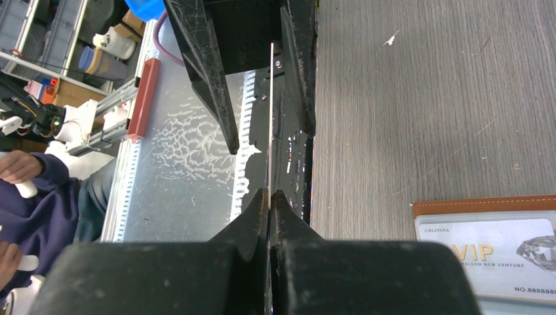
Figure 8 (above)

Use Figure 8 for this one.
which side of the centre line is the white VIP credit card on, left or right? right
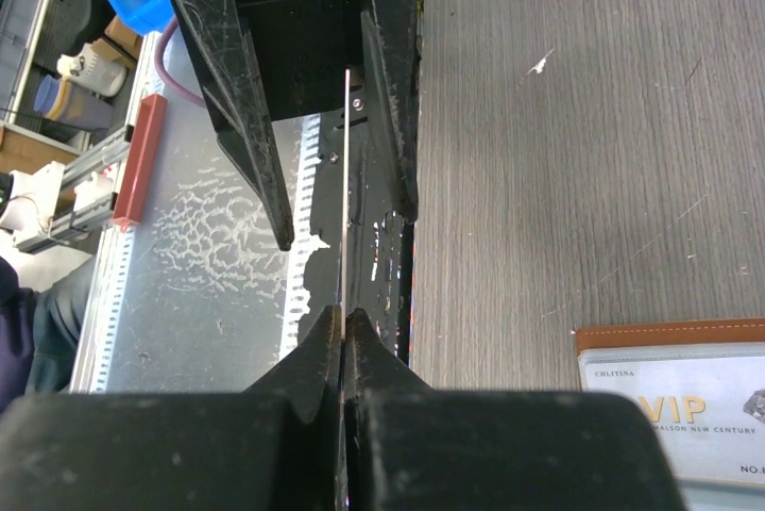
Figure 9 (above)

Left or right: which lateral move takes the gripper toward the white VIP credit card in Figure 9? right
